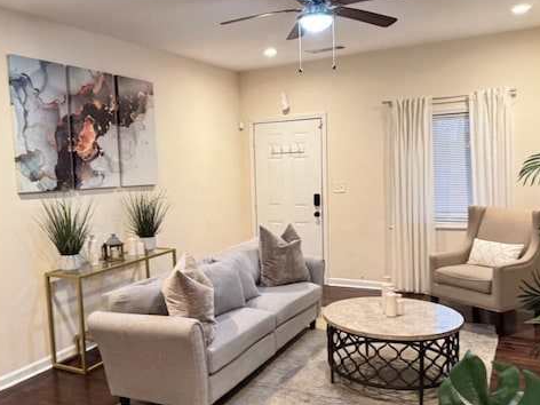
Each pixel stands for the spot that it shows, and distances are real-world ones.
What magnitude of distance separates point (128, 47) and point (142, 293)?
9.01 feet

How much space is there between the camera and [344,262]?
6.11 m

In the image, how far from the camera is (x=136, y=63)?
4.80 meters

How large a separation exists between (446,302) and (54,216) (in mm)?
3900

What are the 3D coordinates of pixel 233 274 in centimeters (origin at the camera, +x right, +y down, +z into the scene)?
(-27, 54, 367)

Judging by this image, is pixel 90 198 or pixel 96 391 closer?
pixel 96 391

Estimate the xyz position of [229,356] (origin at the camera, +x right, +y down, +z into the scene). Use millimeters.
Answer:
(-247, 936, 2932)

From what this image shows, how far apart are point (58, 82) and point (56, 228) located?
1.17m

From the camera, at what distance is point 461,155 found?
5492 millimetres

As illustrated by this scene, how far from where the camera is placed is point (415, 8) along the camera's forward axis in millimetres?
4175

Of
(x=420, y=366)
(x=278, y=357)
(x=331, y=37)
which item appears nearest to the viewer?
(x=420, y=366)

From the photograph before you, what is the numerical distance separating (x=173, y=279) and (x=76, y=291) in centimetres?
159

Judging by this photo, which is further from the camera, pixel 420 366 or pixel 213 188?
pixel 213 188

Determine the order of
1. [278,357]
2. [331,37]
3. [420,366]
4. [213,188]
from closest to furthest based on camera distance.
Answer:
[420,366] < [278,357] < [331,37] < [213,188]

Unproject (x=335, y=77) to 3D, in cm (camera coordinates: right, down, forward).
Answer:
(78, -150, 601)

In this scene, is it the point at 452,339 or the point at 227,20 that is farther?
the point at 227,20

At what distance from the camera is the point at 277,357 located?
377 cm

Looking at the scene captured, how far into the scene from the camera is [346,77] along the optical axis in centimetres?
596

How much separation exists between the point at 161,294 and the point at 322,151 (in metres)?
3.63

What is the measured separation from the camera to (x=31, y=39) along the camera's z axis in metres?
3.70

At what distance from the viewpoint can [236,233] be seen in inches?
260

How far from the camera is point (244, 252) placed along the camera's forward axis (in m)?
4.26

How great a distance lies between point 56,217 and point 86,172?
51cm
